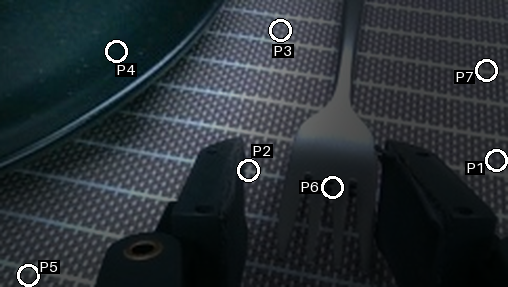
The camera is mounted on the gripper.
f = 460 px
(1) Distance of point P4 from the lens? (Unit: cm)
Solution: 13.8 cm.
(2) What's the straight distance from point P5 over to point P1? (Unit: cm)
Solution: 12.7 cm.
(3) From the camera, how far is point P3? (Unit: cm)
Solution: 15.6 cm.
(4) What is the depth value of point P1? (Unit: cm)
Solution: 12.4 cm.
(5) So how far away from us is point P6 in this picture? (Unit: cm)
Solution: 10.2 cm.
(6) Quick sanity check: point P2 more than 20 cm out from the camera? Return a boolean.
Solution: False
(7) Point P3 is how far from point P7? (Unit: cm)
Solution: 6.8 cm.
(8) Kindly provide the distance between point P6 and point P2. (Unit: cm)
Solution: 3.0 cm.
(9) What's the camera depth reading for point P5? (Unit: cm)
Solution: 11.2 cm.
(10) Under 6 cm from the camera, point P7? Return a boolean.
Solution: False
